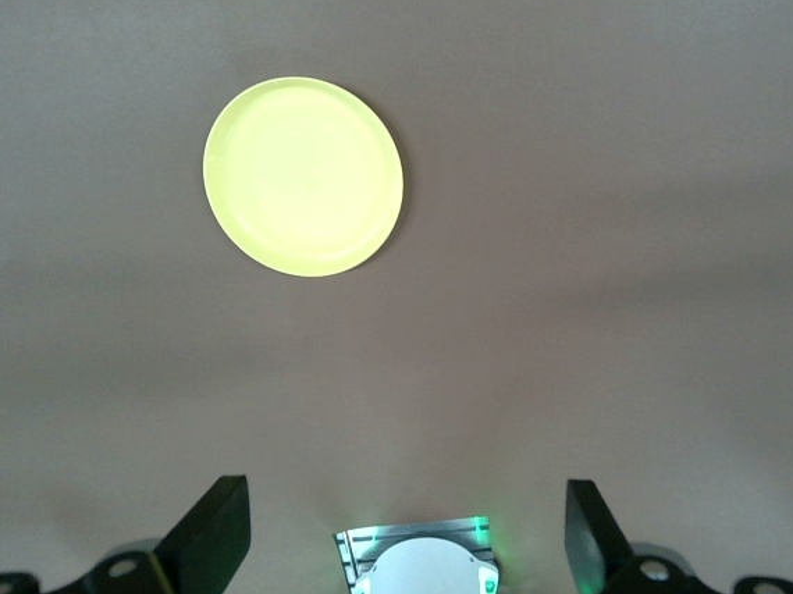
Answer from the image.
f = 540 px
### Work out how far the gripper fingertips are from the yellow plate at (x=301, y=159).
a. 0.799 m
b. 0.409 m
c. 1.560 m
b

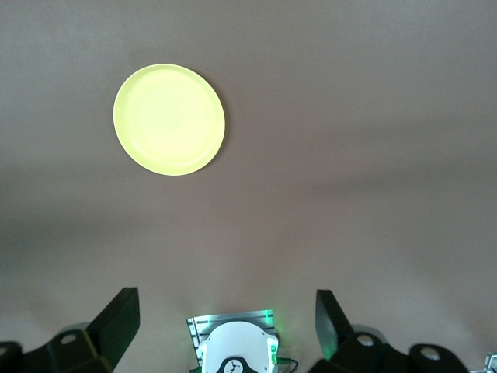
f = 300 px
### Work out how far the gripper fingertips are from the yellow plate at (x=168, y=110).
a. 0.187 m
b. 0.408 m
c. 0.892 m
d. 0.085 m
b

